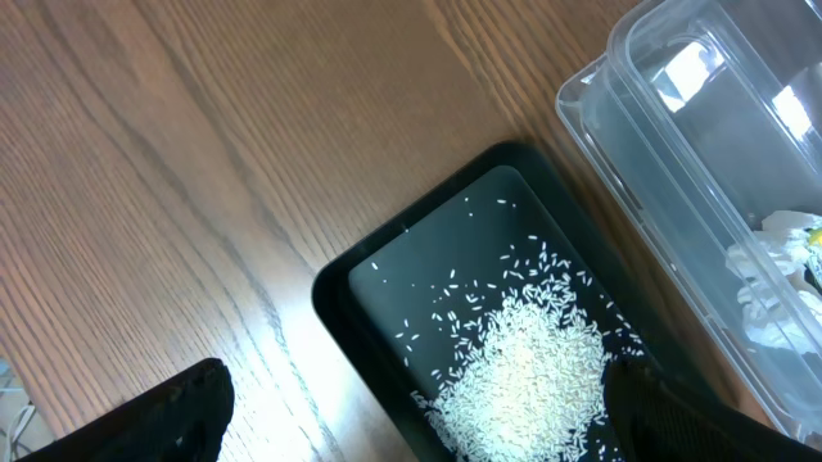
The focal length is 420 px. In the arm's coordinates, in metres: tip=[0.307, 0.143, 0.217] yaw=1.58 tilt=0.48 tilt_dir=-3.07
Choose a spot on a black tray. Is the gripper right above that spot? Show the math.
Black tray: pixel (452, 232)
Where the gripper would land: (422, 283)
Error right in the image ≈ 0.022 m
Error up in the image ≈ 0.039 m
Image right, in the arm's axes = (cos(yaw), sin(yaw)) = (cos(1.58), sin(1.58)) = (-0.009, 1.000)
Image up, in the arm's axes = (-sin(yaw), cos(yaw)) = (-1.000, -0.009)
Move = error right · image right + error up · image up = 0.022 · (-0.009, 1.000) + 0.039 · (-1.000, -0.009) = (-0.039, 0.022) m
Goal = tip + move = (0.307, 0.143) + (-0.039, 0.022) = (0.268, 0.165) m
Length of the move = √((-0.039)² + 0.022²) = 0.045 m
Lined up (within 0.02 m)? 0.045 ≥ 0.02, so no
